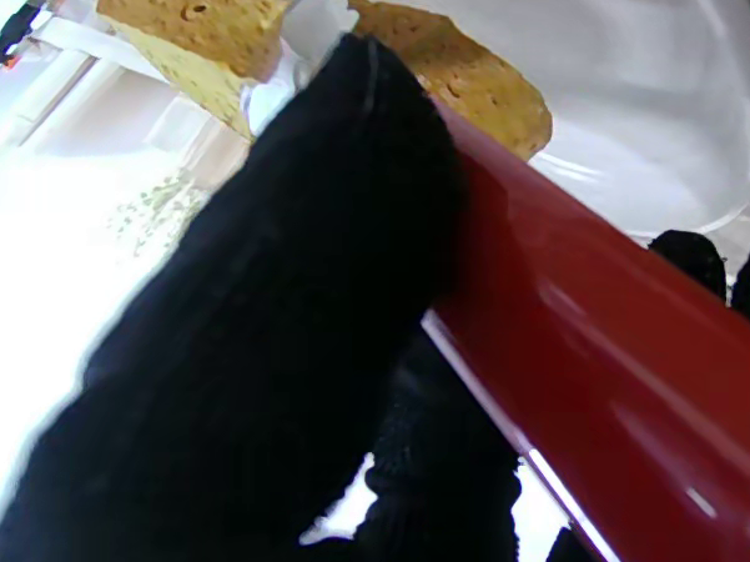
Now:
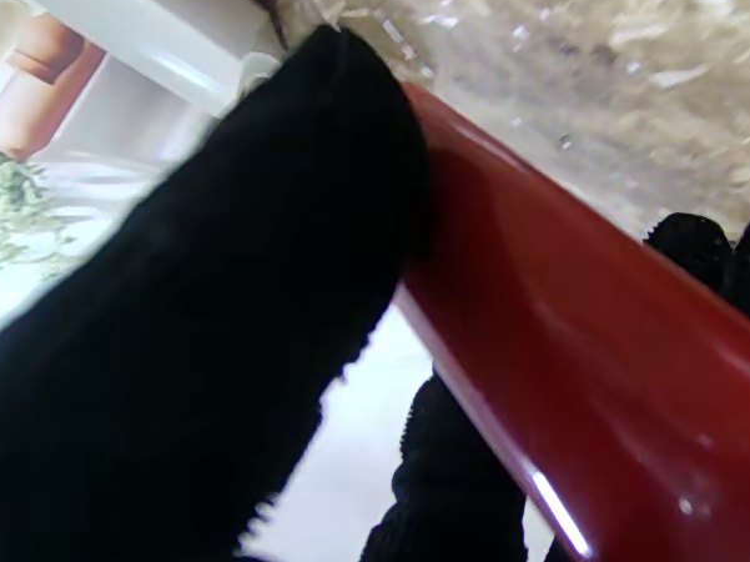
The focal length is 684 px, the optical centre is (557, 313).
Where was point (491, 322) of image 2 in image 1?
moved
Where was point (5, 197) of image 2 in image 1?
hidden
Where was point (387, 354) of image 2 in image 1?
hidden
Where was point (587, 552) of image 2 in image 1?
moved
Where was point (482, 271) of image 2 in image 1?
moved
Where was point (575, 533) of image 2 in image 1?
moved
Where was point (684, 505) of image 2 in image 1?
moved
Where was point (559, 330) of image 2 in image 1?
moved
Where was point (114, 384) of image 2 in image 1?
on the gripper
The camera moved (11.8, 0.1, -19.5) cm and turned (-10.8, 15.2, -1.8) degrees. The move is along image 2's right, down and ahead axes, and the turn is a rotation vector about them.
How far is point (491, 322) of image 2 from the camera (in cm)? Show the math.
In image 1: it moved, so can't triangulate
Depth ≈ 8.8 cm
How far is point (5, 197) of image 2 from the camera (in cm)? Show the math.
In image 1: hidden, so can't triangulate
Depth ≈ 74.1 cm
